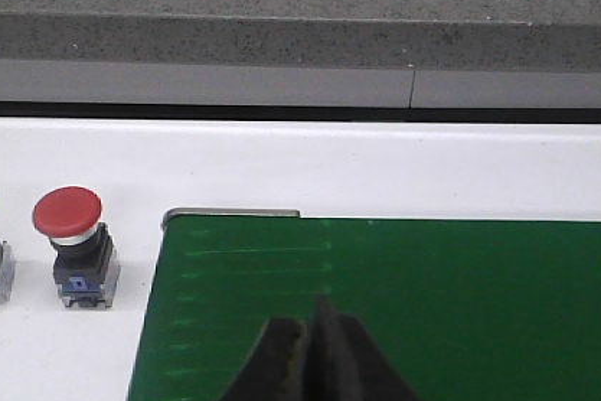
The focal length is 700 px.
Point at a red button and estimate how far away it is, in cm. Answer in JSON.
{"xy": [67, 211], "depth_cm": 40.4}
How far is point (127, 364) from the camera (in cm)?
42.0
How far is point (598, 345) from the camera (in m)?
0.350
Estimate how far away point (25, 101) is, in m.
0.576
